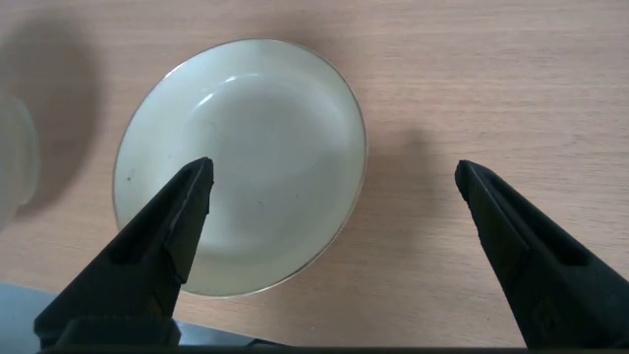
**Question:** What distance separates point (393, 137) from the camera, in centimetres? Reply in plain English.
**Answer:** Roughly 18.9 cm from the viewpoint.

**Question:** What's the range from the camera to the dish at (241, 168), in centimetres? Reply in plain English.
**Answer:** Maybe 20.3 cm.

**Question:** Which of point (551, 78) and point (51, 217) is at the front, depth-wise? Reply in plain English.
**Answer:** I'd say point (551, 78).

